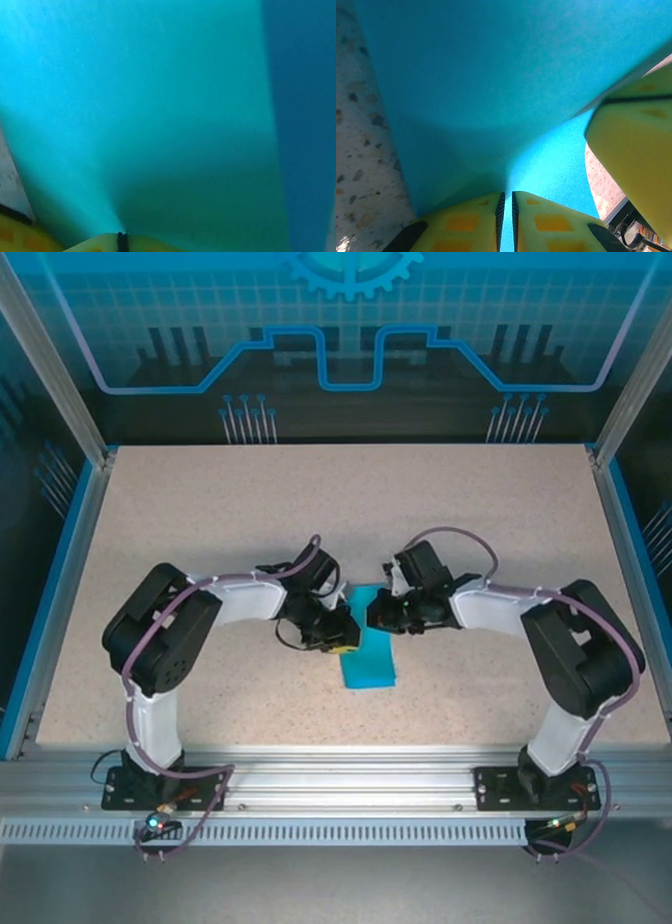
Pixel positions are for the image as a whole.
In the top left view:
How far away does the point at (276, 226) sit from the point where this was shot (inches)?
Depth: 3.3 inches.
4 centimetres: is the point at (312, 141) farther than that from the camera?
yes
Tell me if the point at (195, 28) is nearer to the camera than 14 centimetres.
yes
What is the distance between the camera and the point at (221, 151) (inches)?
3.2 inches, roughly.
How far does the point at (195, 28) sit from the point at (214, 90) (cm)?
Roughly 1.3 centimetres in a straight line.
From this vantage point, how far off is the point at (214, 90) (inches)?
Roughly 3.0 inches from the viewpoint.
